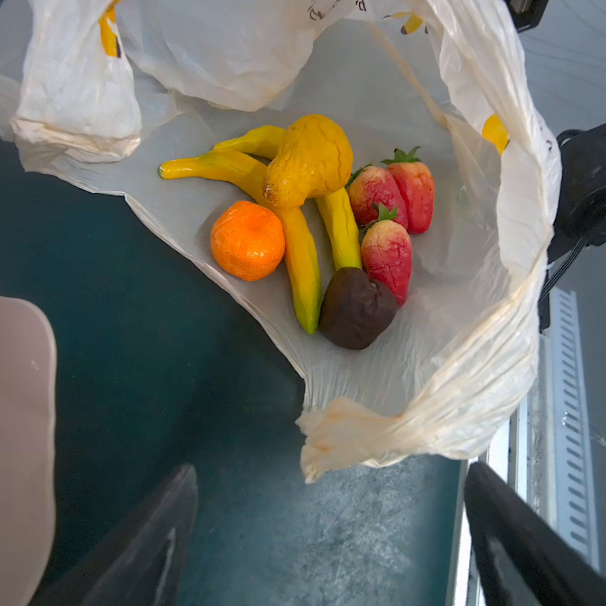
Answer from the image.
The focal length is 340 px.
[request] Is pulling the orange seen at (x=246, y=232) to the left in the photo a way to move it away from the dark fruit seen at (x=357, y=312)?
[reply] yes
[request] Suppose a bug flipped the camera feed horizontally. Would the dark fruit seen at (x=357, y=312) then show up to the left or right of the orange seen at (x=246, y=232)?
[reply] left
